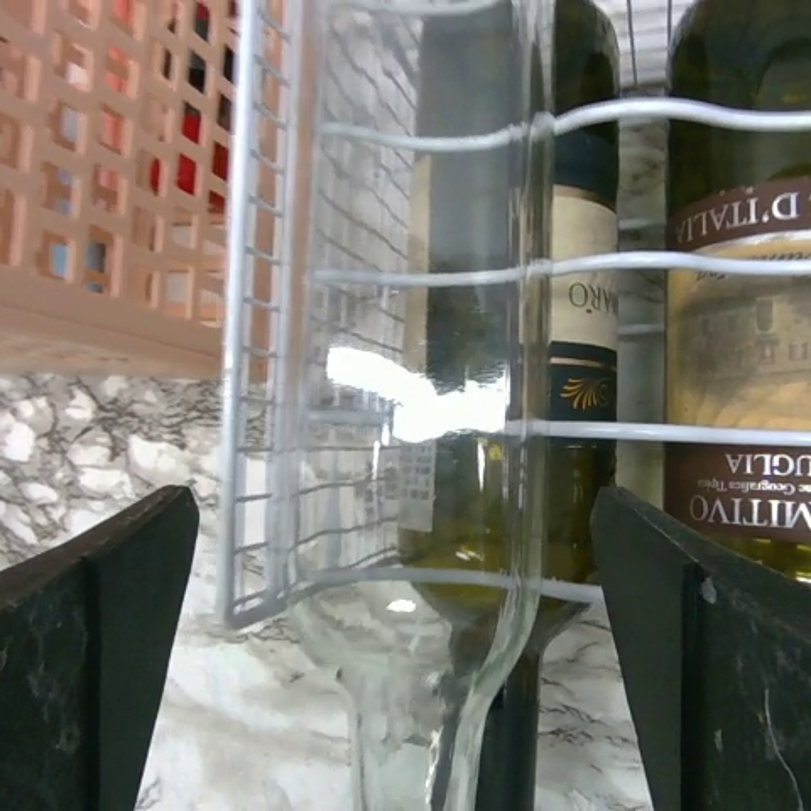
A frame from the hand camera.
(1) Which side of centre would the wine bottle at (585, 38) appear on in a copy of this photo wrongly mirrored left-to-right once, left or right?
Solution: left
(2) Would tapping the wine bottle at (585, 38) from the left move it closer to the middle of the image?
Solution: no
